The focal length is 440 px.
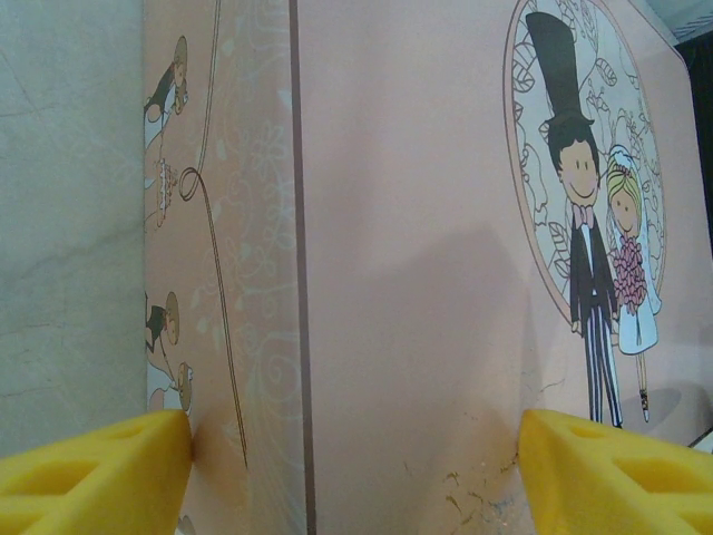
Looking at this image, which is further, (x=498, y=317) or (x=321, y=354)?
(x=498, y=317)

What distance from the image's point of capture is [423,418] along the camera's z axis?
0.08m

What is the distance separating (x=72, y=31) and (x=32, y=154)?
39 mm

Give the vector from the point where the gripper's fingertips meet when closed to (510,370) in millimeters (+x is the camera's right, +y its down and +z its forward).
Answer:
(34, -13, 2)

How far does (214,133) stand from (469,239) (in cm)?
5.5

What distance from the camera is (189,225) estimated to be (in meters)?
0.09

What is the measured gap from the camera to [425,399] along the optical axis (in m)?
0.08

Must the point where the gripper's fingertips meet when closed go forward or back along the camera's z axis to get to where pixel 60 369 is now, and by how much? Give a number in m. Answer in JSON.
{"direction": "forward", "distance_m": 0.022}

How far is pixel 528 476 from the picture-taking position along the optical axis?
0.292ft

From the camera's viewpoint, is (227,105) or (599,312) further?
(599,312)

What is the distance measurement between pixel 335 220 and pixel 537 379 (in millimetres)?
64

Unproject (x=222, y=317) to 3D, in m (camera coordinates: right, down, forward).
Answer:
(-0.023, 0.009, 0.079)

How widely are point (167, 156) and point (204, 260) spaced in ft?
0.12

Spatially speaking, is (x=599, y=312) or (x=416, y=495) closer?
(x=416, y=495)

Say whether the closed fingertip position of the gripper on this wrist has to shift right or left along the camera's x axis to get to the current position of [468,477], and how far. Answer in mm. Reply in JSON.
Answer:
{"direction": "right", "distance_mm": 22}

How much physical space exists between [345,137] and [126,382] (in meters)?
0.10

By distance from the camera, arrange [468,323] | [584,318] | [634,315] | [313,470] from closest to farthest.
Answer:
[313,470]
[468,323]
[584,318]
[634,315]

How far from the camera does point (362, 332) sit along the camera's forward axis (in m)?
0.07

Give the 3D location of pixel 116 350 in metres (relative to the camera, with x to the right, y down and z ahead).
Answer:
(-0.066, 0.023, 0.123)

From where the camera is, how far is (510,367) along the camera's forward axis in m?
0.10

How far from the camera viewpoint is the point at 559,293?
0.359ft

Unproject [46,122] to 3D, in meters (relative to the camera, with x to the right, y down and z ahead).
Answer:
(-0.083, -0.040, 0.118)

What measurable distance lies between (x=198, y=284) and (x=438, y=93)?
0.06 metres

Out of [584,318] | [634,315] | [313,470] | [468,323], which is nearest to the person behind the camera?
[313,470]

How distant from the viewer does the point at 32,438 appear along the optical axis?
0.11m

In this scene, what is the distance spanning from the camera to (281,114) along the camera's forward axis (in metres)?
0.07

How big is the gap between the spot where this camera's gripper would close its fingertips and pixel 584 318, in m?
0.07
